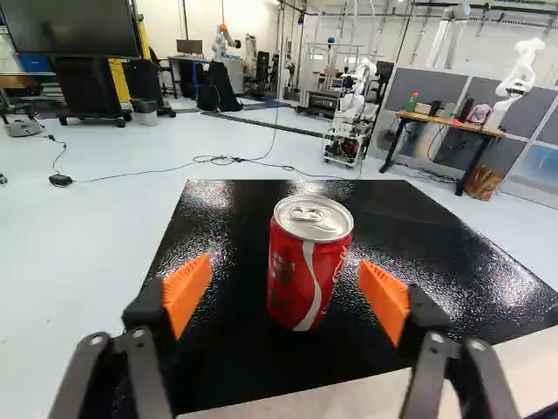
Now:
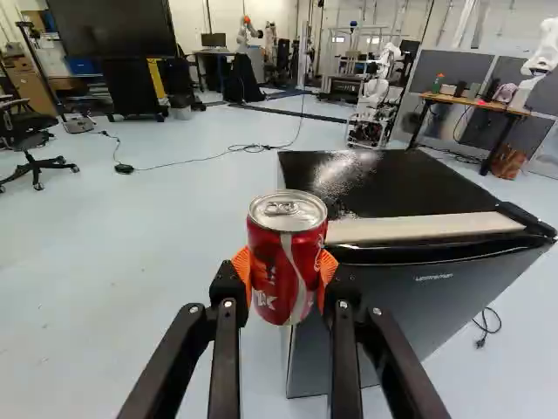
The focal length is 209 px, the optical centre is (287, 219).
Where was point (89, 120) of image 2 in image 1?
[36, 123]
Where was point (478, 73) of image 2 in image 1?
[452, 93]
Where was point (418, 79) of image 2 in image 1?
[394, 97]
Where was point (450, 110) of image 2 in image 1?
[424, 129]
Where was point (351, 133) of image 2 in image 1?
[328, 147]
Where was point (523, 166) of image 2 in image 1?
[497, 187]
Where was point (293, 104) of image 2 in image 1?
[270, 116]
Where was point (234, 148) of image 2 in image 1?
[200, 159]
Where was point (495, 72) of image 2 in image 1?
[469, 92]
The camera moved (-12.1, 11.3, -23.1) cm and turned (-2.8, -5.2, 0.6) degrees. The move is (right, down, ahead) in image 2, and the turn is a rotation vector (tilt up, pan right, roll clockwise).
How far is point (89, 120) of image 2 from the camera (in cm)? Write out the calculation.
Same point in image 1: (36, 123)
Lens distortion: too large to triangulate
Estimated depth ≈ 321.4 cm
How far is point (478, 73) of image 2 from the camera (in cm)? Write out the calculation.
Same point in image 1: (452, 93)
Lens distortion: too large to triangulate
Estimated depth ≈ 242.2 cm
